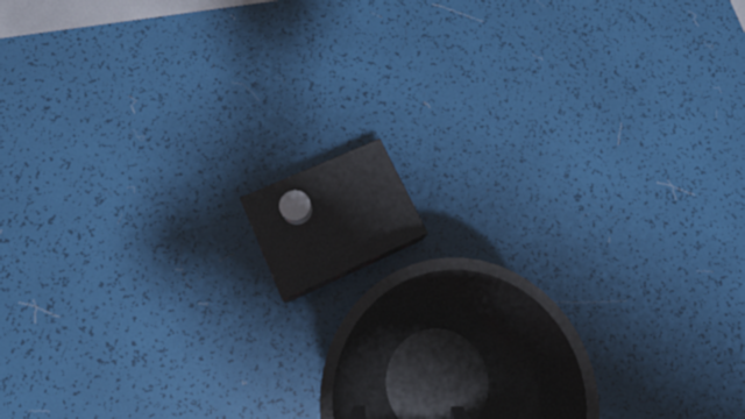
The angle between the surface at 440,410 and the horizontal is 0 degrees.
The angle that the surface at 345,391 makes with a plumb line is 23 degrees.
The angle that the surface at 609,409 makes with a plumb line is 90 degrees.
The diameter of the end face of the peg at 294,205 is 1.2 cm.
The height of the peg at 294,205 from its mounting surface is 0.8 cm.
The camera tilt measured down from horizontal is 76 degrees.
